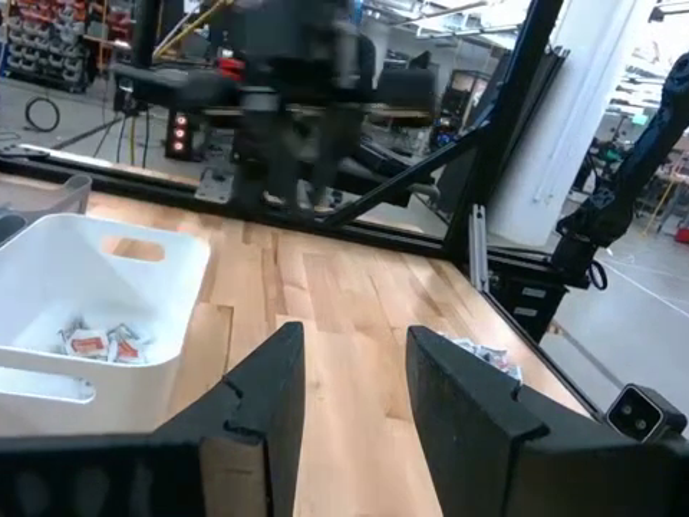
1. whats closer to the camera the point at (586,108) or the point at (283,165)
1) the point at (586,108) 2) the point at (283,165)
2
2. Of the two, the point at (185,384) and the point at (290,443), which one is farther back?
1) the point at (290,443) 2) the point at (185,384)
2
3. Tell me the distance from the viewpoint to the point at (517,336).
1) 13.3 inches 2) 25.7 inches
2
4. I need to know if the point at (224,240) is closer than 14 inches to the camera.
1) No 2) Yes
1
5. distance from camera to the point at (116,279)?
1) 17.1 inches 2) 81.9 inches 3) 37.4 inches
1
6. Distance from the point at (586,108) to the point at (185,384)?
1) 146.5 inches 2) 96.1 inches
1
